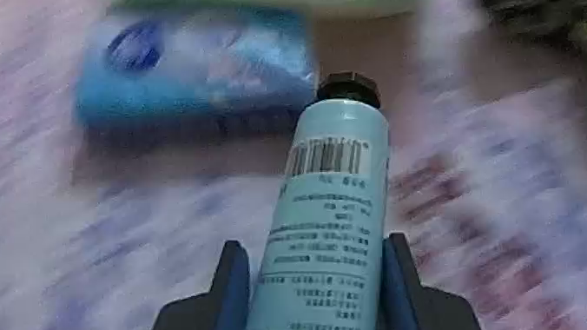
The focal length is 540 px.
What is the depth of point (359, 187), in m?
0.12
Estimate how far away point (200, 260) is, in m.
0.13
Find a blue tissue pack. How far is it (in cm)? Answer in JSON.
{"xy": [162, 74], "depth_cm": 14.9}
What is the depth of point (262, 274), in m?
0.11
